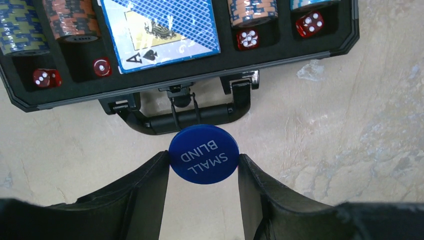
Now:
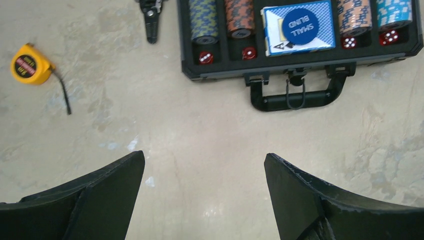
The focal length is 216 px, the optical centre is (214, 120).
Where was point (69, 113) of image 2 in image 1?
out of view
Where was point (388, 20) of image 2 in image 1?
[302, 2]
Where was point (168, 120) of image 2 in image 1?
[42, 151]
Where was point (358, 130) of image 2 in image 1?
[281, 146]
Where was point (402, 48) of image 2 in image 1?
[327, 44]
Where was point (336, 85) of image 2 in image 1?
[236, 99]
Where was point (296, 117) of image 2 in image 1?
hidden
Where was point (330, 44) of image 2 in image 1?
[212, 49]
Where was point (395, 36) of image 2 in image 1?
[319, 23]
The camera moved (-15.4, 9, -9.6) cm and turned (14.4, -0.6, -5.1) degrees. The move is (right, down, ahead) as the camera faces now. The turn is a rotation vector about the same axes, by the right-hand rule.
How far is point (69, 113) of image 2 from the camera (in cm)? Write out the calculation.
In image 1: out of view, so can't triangulate
Estimated depth ≈ 37.5 cm
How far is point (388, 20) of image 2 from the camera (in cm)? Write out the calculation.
In image 1: (302, 2)
Lens distortion: small
Without the rotation = (302, 2) rotated by (-14.4, 0.6, 5.1) degrees = (303, 72)
Shift in x = 303 - 388 = -85 px
Pixels from centre = 303 - 214 = 89 px
Depth = (focal length * move right - pixels from centre * move ahead) / shift = (216 * (-15.4) - 89 * (-9.6)) / (-85) = (-3326.4 - (-854.4)) / (-85) = -2472 / (-85) = 29.1 cm
